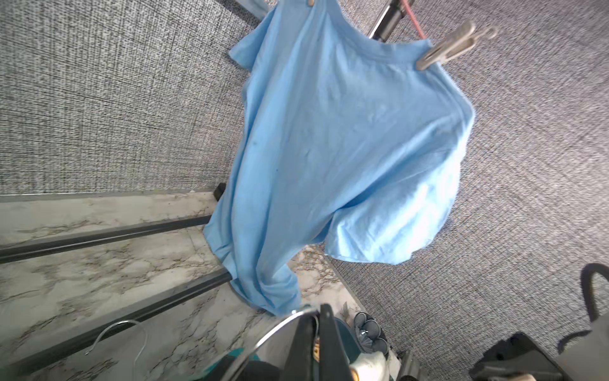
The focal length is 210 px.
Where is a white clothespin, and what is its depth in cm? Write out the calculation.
Pixel: (460, 41)
Edges: (449, 33), (460, 55)
Size in the image = sqrt((460 - 449)^2 + (55 - 33)^2) = 25 px
Real size: about 2.8 cm
Distance = focal length * real size / size in the image = 210 * 2.8 / 25 = 23.5 cm
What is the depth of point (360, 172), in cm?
29.0
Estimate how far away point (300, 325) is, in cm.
7.2
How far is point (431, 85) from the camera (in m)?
0.25
